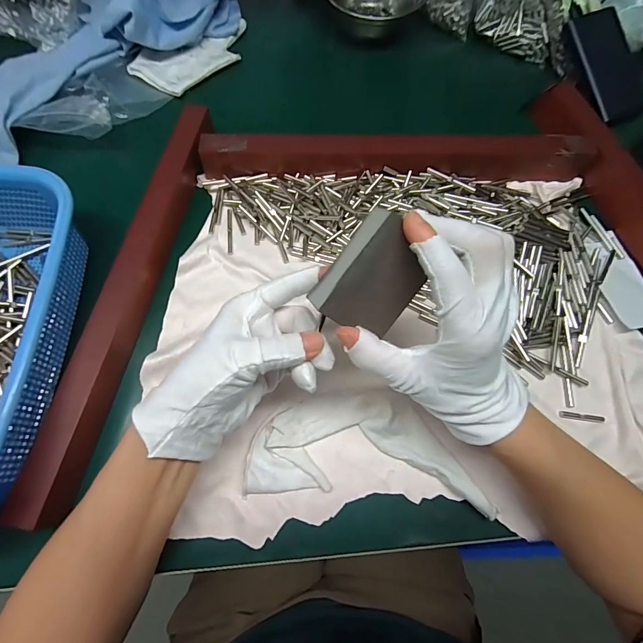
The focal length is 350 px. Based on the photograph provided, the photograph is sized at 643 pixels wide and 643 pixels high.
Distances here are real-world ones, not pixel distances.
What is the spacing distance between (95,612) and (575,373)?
0.393 meters

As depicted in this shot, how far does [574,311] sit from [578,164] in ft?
0.551

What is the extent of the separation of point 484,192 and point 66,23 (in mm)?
556

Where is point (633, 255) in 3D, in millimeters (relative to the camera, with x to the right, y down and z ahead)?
(310, -68, 372)

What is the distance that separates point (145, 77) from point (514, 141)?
0.429 meters

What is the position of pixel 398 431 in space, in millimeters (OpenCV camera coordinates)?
(60, 89, 292)

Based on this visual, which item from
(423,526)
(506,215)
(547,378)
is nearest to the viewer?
(423,526)

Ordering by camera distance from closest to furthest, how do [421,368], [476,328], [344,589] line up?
[476,328], [421,368], [344,589]

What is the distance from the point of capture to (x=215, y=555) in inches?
9.93

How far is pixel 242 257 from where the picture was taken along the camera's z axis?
1.116 feet

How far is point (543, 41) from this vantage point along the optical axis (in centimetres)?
44.8

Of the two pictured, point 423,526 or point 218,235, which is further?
point 218,235

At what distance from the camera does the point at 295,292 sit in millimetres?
234

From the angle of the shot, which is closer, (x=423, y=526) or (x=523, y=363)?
(x=423, y=526)

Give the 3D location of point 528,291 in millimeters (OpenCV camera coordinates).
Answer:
(186, -29, 331)

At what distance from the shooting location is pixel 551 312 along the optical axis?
333mm

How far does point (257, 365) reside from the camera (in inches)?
7.67

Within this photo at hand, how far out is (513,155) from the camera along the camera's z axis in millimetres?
373

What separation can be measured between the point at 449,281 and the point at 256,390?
0.446ft

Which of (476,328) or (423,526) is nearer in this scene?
(476,328)

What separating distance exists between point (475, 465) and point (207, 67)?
52.0 centimetres

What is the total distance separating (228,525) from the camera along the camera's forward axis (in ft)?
0.854

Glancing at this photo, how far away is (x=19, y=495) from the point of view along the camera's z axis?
0.222 m
